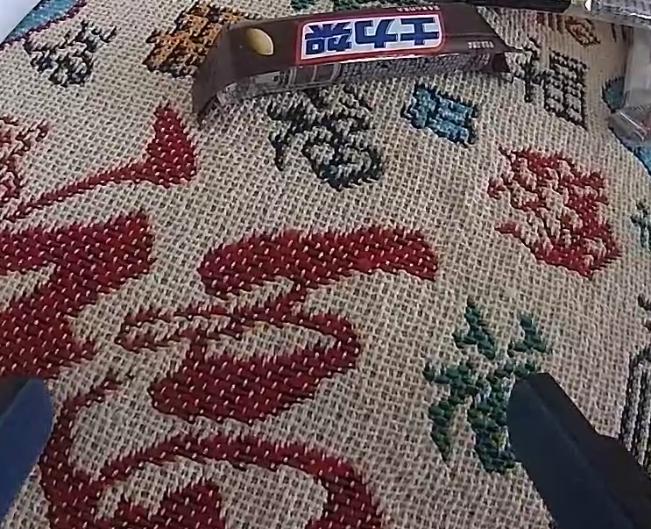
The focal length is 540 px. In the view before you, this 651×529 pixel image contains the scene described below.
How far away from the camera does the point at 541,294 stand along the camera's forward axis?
0.139 m

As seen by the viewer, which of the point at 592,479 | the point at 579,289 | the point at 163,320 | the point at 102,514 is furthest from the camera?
the point at 579,289

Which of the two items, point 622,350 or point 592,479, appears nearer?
point 592,479

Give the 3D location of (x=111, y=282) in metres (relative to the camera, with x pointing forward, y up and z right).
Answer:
(0.120, -0.005, -0.050)

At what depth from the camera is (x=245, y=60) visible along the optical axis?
132 mm

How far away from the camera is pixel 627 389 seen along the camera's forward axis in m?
0.133

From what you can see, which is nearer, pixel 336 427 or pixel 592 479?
pixel 592 479

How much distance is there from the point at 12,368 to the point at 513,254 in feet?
0.428

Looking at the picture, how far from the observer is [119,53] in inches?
5.77

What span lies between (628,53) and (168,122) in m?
0.178

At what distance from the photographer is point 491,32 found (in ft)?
0.512

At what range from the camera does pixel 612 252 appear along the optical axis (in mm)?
151

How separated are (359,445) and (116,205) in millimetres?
82

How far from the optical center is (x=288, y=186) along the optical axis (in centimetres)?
13.8

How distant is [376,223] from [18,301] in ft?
0.299

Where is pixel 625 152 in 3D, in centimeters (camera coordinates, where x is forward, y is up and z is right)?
(16.9, 3.7, 10.8)

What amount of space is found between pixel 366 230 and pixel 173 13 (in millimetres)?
96

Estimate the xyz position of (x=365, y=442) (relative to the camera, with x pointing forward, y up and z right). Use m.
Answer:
(0.116, -0.040, 0.009)

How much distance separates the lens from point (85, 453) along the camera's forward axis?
4.06 inches

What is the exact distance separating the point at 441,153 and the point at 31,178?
114mm

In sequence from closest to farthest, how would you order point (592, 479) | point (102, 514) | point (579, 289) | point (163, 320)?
1. point (592, 479)
2. point (102, 514)
3. point (163, 320)
4. point (579, 289)

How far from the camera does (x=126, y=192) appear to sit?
0.424 feet
